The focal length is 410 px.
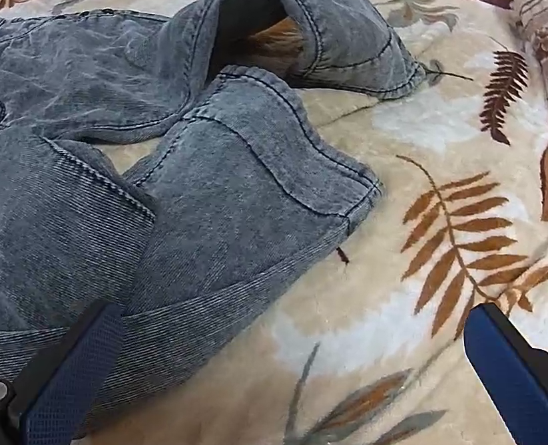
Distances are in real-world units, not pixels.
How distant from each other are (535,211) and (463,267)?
0.10 metres

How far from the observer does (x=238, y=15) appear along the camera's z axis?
264 millimetres

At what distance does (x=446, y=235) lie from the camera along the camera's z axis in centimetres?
27.5

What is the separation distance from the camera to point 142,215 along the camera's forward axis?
0.20 meters

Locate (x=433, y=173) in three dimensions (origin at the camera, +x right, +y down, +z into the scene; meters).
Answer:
(0.127, -0.038, 0.309)

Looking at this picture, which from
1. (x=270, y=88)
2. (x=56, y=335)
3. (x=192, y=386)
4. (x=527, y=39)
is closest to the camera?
(x=56, y=335)

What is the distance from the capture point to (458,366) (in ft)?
0.72

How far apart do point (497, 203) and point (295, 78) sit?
0.635 ft

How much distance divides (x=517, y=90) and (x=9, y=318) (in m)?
0.52

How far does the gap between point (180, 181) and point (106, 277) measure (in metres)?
0.08

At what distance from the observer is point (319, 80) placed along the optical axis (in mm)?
316

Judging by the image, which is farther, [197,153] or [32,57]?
[32,57]

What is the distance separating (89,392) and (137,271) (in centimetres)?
11.2

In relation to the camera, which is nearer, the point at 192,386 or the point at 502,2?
the point at 192,386

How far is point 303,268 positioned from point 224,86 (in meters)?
0.15

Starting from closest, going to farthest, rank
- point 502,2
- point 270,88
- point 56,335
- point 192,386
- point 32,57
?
point 56,335
point 192,386
point 270,88
point 32,57
point 502,2

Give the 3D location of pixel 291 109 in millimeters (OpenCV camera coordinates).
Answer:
(13, -81, 288)

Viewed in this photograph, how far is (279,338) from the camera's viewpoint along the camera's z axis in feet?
0.74

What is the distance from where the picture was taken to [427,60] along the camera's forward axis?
41.4 cm

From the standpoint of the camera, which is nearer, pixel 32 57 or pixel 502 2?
pixel 32 57

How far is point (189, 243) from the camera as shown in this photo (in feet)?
0.70

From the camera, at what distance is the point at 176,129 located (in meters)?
0.29

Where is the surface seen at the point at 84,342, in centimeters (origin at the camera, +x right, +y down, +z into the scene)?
(-4.6, 3.0, 8.9)
